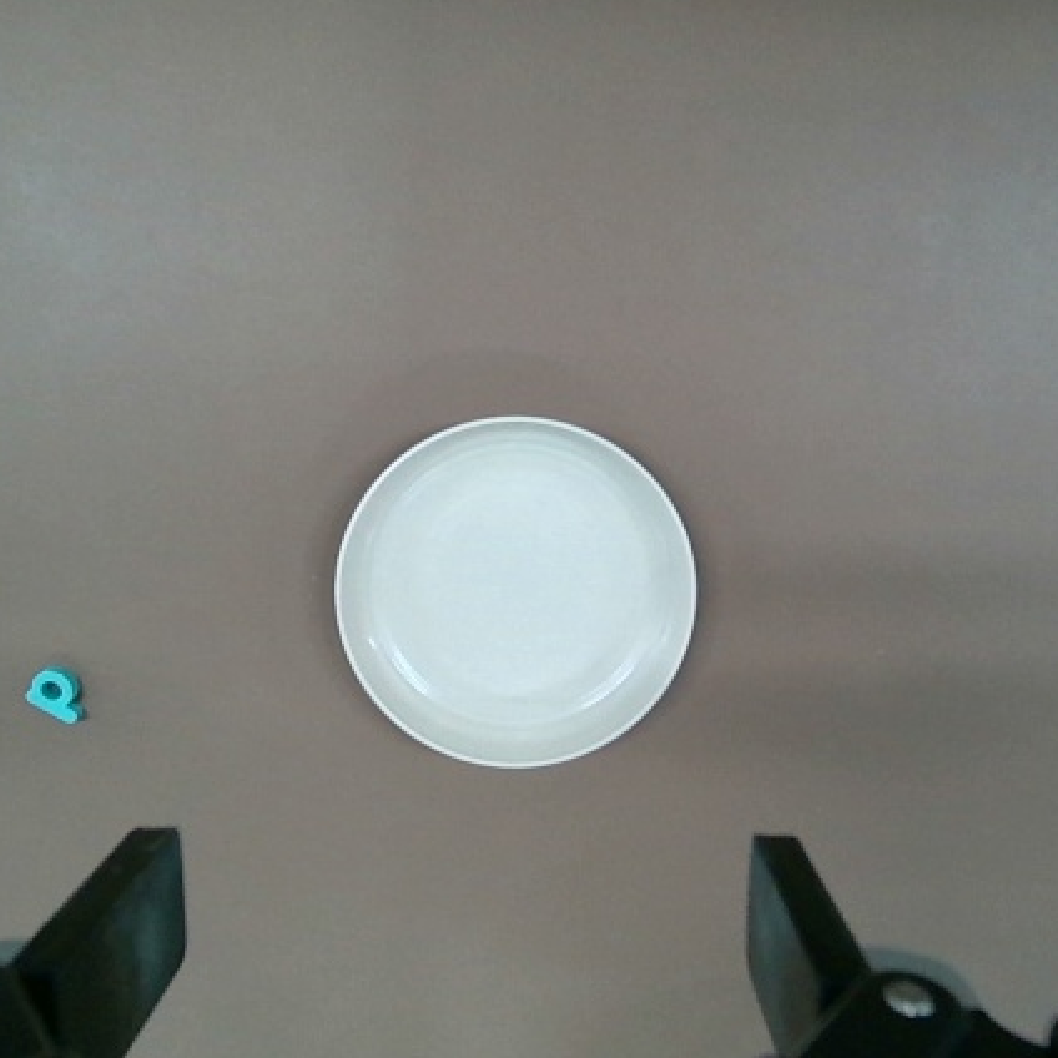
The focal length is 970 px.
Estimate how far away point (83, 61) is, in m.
0.506
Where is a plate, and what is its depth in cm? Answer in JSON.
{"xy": [517, 577], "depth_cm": 54.8}
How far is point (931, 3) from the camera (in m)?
0.510
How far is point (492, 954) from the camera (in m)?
0.589
